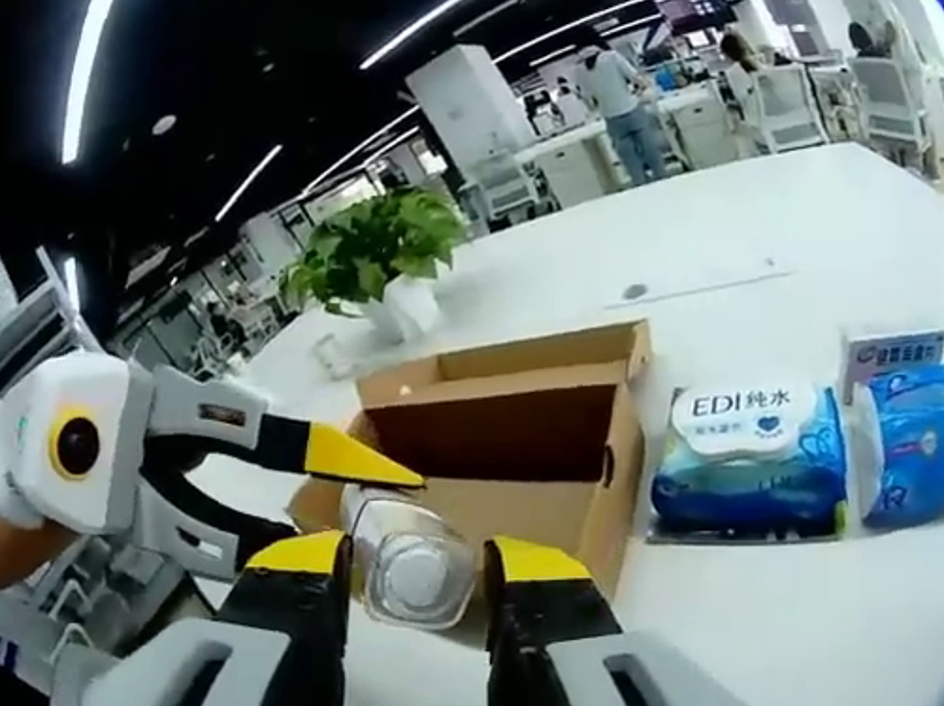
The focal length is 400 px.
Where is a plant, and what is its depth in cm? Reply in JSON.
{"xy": [389, 236], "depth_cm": 71.1}
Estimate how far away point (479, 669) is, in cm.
21.3
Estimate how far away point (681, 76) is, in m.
3.174
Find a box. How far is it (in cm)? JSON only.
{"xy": [522, 433], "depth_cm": 33.6}
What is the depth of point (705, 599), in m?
0.166
